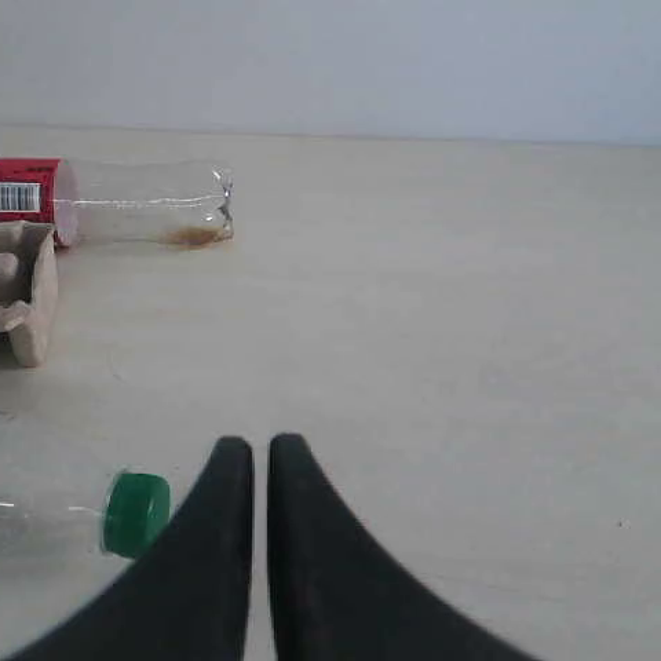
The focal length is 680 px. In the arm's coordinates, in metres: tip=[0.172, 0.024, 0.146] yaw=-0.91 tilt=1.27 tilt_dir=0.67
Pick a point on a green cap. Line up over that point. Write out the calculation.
Green cap: pixel (137, 514)
Going straight down, the gripper lands: below the picture
Error right in the picture ≈ -0.048 m
Error up in the picture ≈ 0.084 m
Picture right, in the arm's axes = (cos(yaw), sin(yaw)) = (cos(-0.91), sin(-0.91)) = (0.614, -0.790)
Picture up, in the arm's axes = (-sin(yaw), cos(yaw)) = (0.790, 0.614)
Move = error right × picture right + error up × picture up = -0.048 × (0.614, -0.790) + 0.084 × (0.790, 0.614) = (0.037, 0.089) m
Goal = tip + move = (0.172, 0.024) + (0.037, 0.089) = (0.209, 0.113) m
Length of the move = √(0.037² + 0.089²) = 0.096 m
Already lined up (within 0.02 m)? 0.096 ≥ 0.02, so no
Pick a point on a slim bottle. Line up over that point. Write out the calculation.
Slim bottle: pixel (102, 203)
Going straight down, the gripper lands: below the picture
Error right in the picture ≈ -0.117 m
Error up in the picture ≈ 0.358 m
Picture right, in the arm's axes = (cos(yaw), sin(yaw)) = (cos(-0.91), sin(-0.91)) = (0.614, -0.790)
Picture up, in the arm's axes = (-sin(yaw), cos(yaw)) = (0.790, 0.614)
Move = error right × picture right + error up × picture up = -0.117 × (0.614, -0.790) + 0.358 × (0.790, 0.614) = (0.211, 0.312) m
Goal = tip + move = (0.172, 0.024) + (0.211, 0.312) = (0.383, 0.336) m
Length of the move = √(0.211² + 0.312²) = 0.377 m
Already lined up (within 0.02 m)? 0.377 ≥ 0.02, so no
